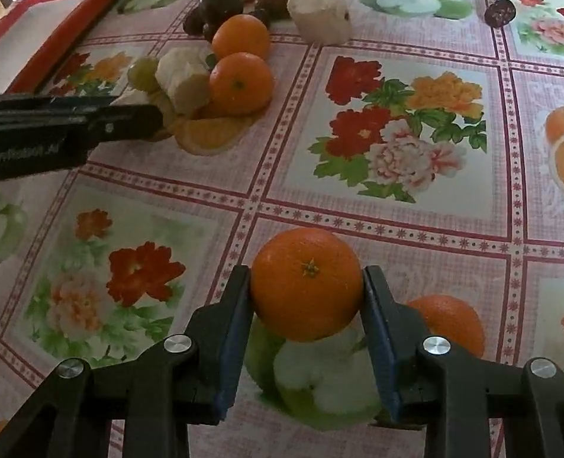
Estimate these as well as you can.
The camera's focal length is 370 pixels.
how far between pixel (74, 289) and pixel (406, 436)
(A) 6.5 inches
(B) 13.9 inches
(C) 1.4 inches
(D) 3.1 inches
(A)
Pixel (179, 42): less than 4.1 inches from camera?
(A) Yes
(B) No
(B)
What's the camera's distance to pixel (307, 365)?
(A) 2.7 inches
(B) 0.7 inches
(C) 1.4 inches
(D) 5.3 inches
(D)
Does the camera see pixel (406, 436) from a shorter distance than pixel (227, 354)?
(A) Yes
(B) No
(B)
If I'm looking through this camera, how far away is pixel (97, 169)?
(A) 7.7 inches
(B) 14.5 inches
(A)
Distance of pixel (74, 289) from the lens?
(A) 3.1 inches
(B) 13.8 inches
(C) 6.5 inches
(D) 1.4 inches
(C)
